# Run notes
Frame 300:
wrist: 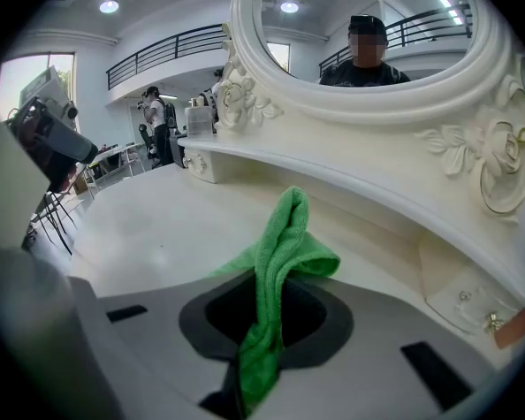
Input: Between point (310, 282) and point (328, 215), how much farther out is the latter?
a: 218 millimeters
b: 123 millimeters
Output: b
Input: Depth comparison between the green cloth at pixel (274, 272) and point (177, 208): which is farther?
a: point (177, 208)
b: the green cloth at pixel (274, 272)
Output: a
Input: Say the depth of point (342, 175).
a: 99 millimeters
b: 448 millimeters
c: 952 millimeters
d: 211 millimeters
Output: a
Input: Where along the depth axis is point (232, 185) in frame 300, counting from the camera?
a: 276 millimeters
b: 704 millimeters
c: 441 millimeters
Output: a
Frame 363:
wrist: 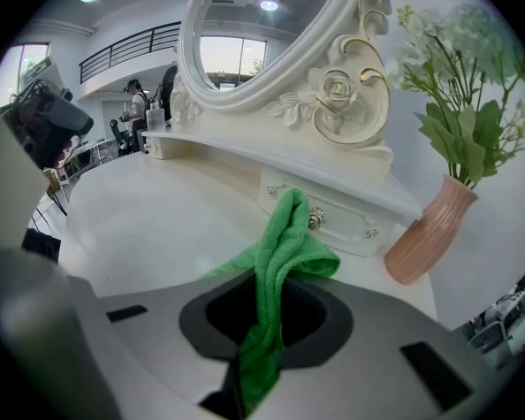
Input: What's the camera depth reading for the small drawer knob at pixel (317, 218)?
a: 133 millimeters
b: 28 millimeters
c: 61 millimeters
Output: a
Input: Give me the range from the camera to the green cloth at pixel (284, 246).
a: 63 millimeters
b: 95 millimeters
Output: b
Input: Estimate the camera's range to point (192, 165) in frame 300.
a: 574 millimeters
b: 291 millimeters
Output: b
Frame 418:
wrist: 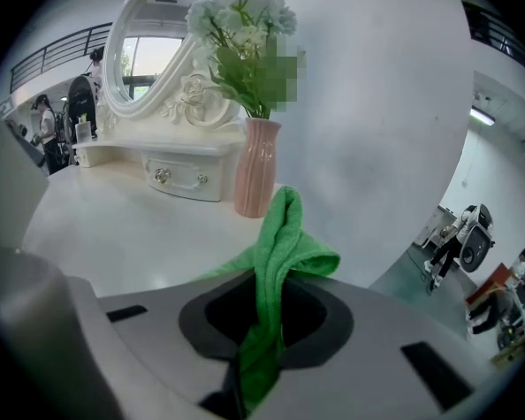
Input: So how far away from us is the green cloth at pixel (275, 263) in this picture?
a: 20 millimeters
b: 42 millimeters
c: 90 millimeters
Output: c
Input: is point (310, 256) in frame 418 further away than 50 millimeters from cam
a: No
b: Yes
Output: b
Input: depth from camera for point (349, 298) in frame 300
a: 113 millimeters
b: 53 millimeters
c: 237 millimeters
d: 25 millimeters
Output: b
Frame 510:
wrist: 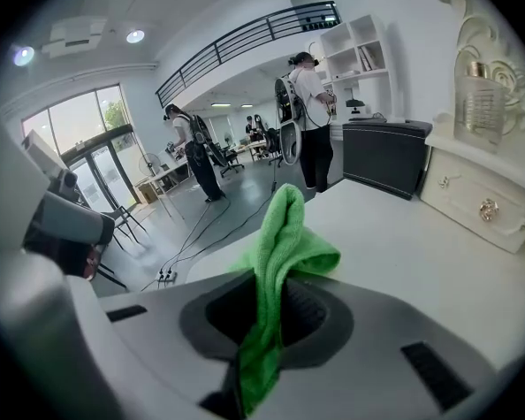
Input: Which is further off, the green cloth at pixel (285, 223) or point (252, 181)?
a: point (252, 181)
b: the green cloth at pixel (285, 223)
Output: a
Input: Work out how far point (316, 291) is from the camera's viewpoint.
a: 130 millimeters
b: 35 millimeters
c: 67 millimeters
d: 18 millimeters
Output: c
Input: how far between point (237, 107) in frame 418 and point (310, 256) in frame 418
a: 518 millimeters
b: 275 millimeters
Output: b
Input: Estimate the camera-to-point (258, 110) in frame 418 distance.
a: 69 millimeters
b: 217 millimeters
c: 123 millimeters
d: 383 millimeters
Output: c
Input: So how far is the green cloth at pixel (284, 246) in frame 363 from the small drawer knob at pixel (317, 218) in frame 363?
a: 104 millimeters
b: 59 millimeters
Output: b
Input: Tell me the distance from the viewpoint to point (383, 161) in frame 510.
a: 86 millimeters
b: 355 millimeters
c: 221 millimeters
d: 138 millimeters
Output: d
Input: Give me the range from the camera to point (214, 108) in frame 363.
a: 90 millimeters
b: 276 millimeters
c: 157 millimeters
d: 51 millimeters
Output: b
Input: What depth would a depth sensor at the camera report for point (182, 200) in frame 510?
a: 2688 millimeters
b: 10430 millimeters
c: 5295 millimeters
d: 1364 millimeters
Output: a
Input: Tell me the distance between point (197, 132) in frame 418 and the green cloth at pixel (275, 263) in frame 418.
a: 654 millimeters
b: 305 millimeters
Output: b
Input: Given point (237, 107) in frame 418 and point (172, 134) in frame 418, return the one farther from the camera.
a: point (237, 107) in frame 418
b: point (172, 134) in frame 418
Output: b
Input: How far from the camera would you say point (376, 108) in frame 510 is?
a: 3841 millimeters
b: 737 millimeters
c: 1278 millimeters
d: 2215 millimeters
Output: c
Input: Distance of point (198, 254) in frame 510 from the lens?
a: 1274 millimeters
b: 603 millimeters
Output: a
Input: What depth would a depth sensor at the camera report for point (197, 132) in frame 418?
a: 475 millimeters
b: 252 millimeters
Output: b
